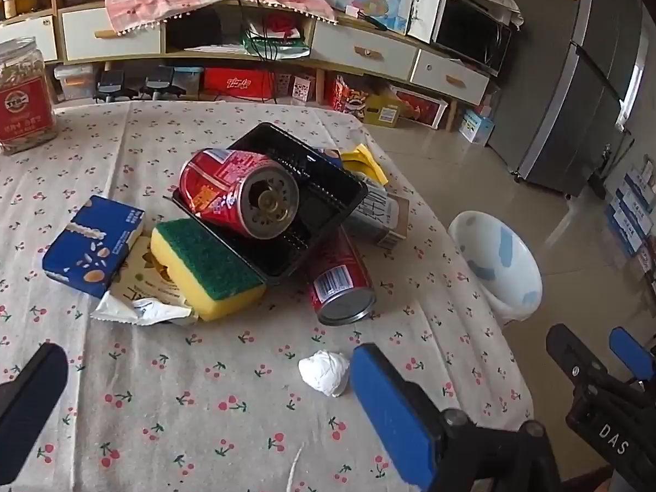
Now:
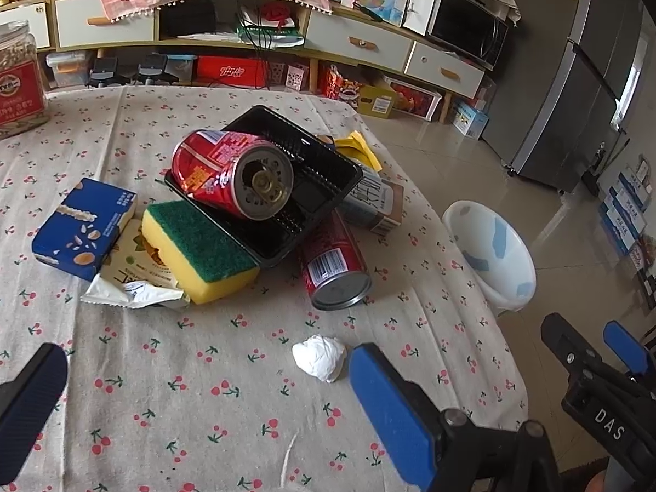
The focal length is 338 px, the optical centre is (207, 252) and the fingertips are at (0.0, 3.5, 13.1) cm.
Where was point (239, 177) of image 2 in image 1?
[246, 197]
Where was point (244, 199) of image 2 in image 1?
[251, 218]
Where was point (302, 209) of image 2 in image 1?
[307, 225]
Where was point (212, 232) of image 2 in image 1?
[219, 250]
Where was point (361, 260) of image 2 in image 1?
[366, 276]
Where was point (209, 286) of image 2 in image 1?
[217, 304]
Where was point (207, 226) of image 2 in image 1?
[214, 244]
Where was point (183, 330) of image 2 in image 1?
[191, 346]
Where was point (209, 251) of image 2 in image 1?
[216, 269]
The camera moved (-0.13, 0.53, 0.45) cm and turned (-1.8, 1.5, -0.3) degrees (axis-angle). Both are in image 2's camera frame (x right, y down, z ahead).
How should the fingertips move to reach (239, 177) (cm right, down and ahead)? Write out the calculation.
In image 1: (246, 197)
Lens distortion: small
Without the rotation = (246, 197) rotated by (1.8, -1.5, 0.3) degrees = (238, 186)
Shift in y = 186 − 177 = 9 px, too small to triangulate
Depth ≈ 19.8 cm
Right of the camera = (x − centre x) × depth / focal length = (239 − 207) × 19.8 / 338 = 1.9 cm
Down from the camera = (y − centre y) × depth / focal length = (177 − 252) × 19.8 / 338 = -4.4 cm
Offset = (right, down, depth) − fingertips = (1.9, -4.4, 19.8) − (0.0, 3.5, 13.1) = (1.9, -7.9, 6.7) cm
Between the fingers? no
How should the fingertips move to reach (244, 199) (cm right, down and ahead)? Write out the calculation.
In image 1: (251, 218)
Lens distortion: small
Without the rotation = (251, 218) rotated by (1.8, -1.5, 0.3) degrees = (242, 208)
Shift in y = 208 − 199 = 9 px, too small to triangulate
Depth ≈ 20.4 cm
Right of the camera = (x − centre x) × depth / focal length = (244 − 207) × 20.4 / 338 = 2.2 cm
Down from the camera = (y − centre y) × depth / focal length = (199 − 252) × 20.4 / 338 = -3.2 cm
Offset = (right, down, depth) − fingertips = (2.2, -3.2, 20.4) − (0.0, 3.5, 13.1) = (2.2, -6.7, 7.3) cm
Between the fingers? no
